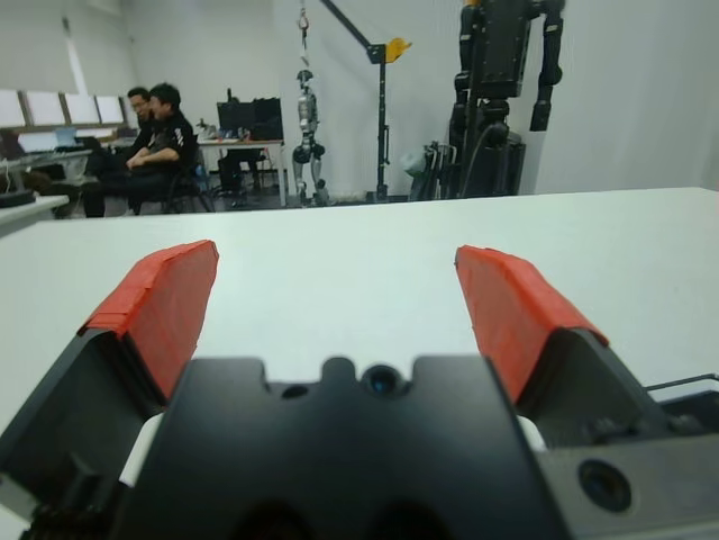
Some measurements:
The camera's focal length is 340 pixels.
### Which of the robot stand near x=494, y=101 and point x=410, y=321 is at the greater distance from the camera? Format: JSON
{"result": "robot stand near x=494, y=101"}

